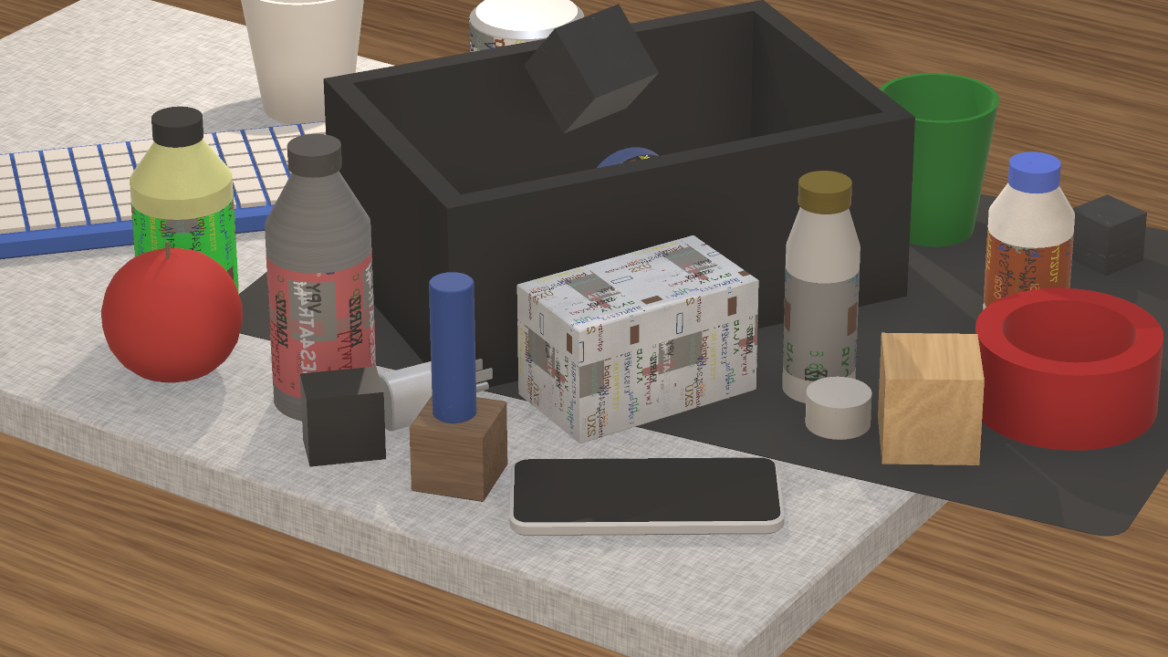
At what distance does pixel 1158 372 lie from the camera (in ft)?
6.31

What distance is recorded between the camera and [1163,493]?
10.565 ft

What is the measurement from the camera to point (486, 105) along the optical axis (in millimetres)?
2115

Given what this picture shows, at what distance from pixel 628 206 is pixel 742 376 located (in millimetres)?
118

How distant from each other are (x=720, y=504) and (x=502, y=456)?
12.8cm

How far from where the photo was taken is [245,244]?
7.037 ft

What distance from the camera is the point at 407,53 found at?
4.16 meters

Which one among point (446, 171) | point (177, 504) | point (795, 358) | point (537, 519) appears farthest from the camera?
point (177, 504)

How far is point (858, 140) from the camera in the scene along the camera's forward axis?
201.1 cm

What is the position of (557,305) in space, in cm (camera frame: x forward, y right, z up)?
(191.2, -1.5, 1.3)

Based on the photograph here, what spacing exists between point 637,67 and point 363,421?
31.6 cm

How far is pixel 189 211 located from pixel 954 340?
454 mm

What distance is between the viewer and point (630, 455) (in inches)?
75.11

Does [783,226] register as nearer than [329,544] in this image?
No

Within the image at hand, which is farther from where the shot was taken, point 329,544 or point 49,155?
point 49,155

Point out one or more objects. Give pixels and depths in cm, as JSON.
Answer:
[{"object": "cap", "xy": [838, 408], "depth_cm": 191.2}, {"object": "block", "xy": [459, 452], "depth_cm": 185.2}]

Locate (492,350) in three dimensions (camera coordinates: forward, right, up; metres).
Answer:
(1.967, -0.053, -0.013)

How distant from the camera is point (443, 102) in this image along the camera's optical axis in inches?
82.70
